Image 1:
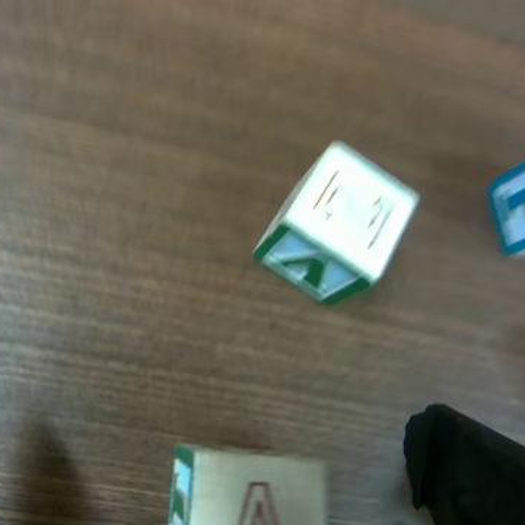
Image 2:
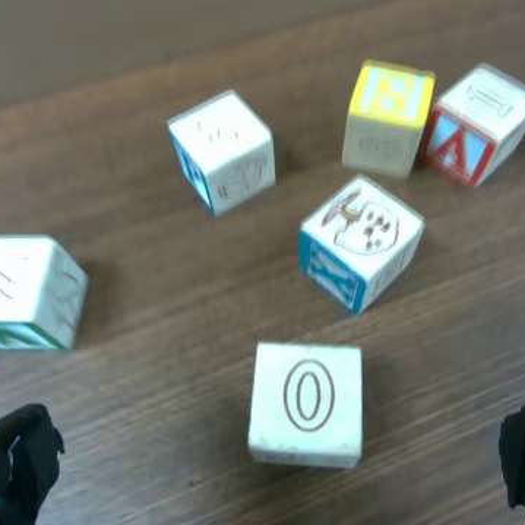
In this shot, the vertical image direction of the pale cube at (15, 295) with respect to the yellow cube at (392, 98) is down.
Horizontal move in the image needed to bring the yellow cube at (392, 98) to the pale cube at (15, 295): left.
